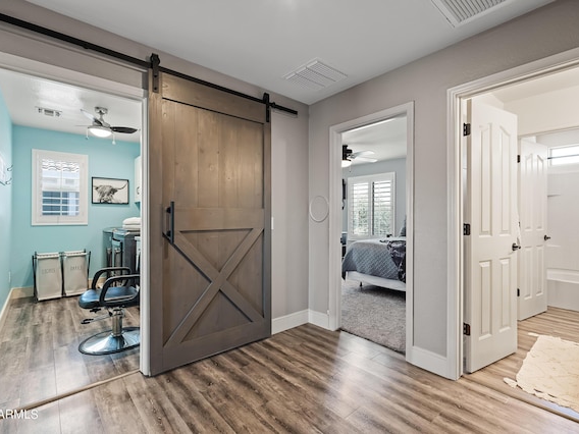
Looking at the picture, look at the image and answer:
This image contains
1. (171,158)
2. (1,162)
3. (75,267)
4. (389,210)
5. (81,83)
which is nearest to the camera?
(81,83)

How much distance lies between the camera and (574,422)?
5.97 ft

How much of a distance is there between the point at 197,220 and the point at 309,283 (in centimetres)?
163

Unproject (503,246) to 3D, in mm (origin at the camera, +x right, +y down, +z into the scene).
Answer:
(1882, 257, 2652)

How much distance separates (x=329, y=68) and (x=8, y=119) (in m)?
4.32

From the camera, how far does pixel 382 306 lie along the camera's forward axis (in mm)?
4244

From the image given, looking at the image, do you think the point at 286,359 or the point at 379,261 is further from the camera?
the point at 379,261

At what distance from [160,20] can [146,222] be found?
144 cm

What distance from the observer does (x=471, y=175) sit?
2.46 meters

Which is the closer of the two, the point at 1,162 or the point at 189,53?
the point at 189,53

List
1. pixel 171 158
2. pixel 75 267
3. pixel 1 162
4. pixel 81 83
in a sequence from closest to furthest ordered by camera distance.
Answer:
pixel 81 83, pixel 171 158, pixel 1 162, pixel 75 267

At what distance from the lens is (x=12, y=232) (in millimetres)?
4494

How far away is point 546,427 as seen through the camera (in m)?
1.78

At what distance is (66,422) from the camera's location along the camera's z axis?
6.02 ft

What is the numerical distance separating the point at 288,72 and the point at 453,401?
294 centimetres

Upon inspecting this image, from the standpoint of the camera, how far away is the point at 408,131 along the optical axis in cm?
265

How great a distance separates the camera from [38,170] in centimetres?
473

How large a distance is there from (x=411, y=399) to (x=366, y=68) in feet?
8.81

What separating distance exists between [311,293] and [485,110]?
2.52 m

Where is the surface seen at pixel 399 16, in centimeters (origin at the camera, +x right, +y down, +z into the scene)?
(73, -134, 202)

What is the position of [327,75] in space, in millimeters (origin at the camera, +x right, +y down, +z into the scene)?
(366, -1346, 2887)

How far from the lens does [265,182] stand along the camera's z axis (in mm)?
3141
